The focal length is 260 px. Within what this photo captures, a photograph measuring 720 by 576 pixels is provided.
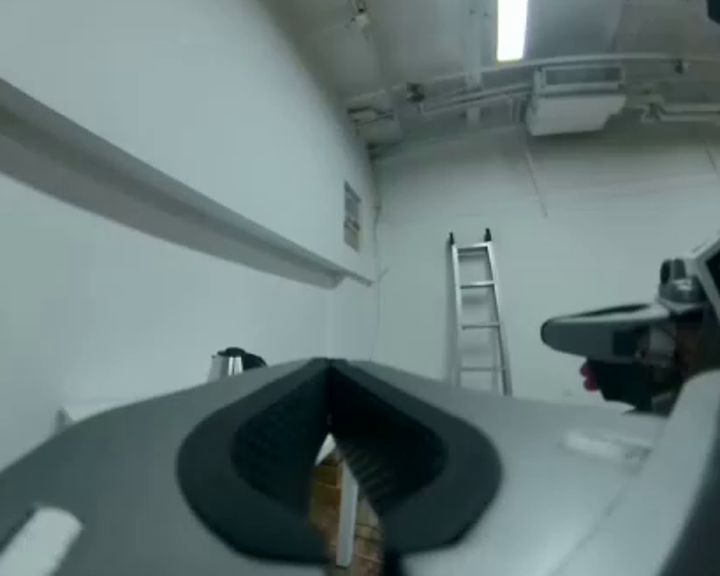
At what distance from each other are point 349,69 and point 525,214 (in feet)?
6.61

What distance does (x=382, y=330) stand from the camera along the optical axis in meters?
2.50

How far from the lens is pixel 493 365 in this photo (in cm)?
219.5

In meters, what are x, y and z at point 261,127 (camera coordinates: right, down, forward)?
(-0.410, -0.675, 0.937)

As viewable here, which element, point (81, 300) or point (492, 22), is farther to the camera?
point (492, 22)

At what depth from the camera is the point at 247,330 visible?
113.1 cm

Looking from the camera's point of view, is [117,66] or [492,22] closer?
[117,66]

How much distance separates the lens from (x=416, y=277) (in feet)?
8.21

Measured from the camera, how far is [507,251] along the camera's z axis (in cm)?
228.4

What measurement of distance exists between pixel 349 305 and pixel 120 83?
1942mm

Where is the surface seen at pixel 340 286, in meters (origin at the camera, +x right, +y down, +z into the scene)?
(-0.147, -0.011, 2.037)

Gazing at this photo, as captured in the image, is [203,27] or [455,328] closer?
[203,27]

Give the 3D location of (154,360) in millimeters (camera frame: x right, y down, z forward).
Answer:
(-638, 258, 700)

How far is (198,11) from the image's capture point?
1.682 feet

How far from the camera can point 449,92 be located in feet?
6.45

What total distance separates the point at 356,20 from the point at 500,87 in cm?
153.0

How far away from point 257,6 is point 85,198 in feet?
4.14

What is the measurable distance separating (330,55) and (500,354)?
265.3 cm

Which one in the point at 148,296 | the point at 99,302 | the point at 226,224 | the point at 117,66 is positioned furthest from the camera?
the point at 226,224

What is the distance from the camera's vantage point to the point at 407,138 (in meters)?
2.58

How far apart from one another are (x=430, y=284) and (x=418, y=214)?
2.329ft

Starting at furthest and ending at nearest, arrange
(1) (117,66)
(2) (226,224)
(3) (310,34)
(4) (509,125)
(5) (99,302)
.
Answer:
(4) (509,125) → (3) (310,34) → (2) (226,224) → (5) (99,302) → (1) (117,66)

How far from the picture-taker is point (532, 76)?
1.71 m
